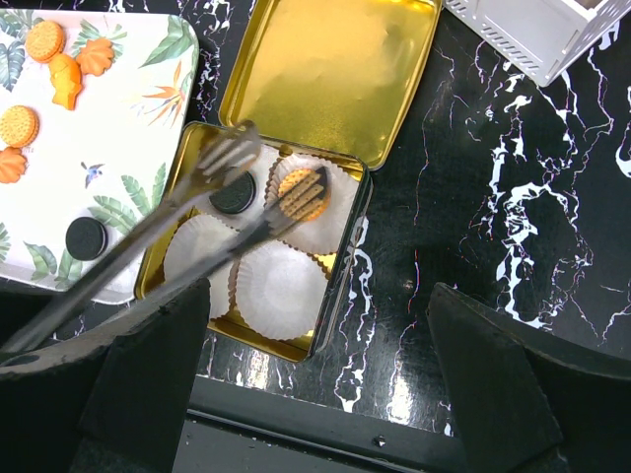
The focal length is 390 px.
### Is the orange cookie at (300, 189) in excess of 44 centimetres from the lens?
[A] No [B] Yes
A

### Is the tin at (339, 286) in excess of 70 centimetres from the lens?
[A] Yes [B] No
B

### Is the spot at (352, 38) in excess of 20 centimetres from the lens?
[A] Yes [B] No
A

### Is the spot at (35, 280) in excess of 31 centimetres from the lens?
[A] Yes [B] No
A

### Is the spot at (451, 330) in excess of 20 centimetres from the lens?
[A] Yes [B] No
B

